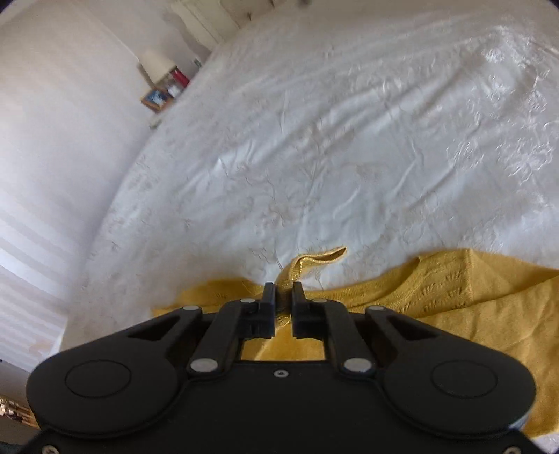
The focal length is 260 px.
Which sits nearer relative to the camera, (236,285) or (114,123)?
(236,285)

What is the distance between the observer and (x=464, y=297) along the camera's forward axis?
0.592ft

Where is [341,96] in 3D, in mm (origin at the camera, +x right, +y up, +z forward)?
(111, 244, 434)

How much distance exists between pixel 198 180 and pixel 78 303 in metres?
0.500

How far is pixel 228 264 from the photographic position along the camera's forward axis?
1.180 feet

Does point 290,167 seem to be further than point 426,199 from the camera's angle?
Yes

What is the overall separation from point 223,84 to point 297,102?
1.668 ft

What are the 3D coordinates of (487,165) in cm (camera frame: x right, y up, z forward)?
(23.7, 7.2, 22.4)

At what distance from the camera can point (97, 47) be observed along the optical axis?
113.0cm

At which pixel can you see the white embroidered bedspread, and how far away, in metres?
(349, 139), 0.360 metres

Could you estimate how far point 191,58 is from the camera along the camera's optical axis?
4.829 ft

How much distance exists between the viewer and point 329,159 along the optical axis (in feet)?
1.190

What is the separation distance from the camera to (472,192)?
8.79 inches

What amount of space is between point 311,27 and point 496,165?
0.891 m

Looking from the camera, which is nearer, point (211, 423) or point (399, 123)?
point (211, 423)

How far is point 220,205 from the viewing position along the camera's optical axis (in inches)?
17.45

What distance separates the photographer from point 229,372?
54 mm

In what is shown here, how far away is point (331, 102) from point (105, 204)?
1.424 m
